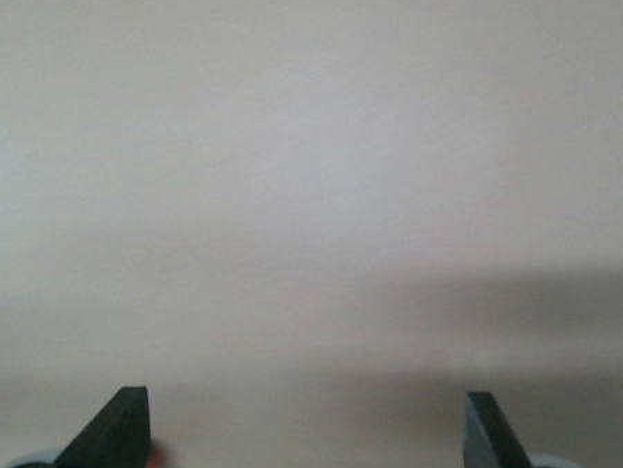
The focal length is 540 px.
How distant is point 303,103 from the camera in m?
0.29

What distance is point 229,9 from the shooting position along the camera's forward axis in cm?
29.9

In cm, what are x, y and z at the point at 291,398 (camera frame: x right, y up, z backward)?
(-1.1, -9.1, -30.5)

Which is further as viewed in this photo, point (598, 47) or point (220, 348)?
point (220, 348)

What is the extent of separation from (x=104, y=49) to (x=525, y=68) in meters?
0.24

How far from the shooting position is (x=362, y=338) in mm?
291

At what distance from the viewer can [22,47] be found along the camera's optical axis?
33.4 cm

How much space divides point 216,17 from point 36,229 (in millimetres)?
170

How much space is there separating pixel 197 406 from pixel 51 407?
9.7 cm

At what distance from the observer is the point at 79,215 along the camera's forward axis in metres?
0.33

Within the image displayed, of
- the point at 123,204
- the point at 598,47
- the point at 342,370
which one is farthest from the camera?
the point at 123,204

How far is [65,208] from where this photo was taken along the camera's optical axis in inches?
13.12

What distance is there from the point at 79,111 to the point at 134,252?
0.09 meters

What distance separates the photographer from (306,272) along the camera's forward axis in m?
0.30

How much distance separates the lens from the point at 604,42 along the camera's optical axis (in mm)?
250

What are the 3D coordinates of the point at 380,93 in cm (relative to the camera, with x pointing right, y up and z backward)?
(3.7, 7.5, -28.0)

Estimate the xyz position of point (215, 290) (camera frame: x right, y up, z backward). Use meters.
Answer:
(-0.054, -0.032, -0.312)

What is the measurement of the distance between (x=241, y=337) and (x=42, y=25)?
0.23 m

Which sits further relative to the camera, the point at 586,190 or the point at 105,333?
the point at 105,333

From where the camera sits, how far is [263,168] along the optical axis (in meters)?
0.30

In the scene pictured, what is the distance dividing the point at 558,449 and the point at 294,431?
0.14m

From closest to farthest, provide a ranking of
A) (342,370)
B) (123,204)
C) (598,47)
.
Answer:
(598,47) → (342,370) → (123,204)

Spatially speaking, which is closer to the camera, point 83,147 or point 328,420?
point 328,420
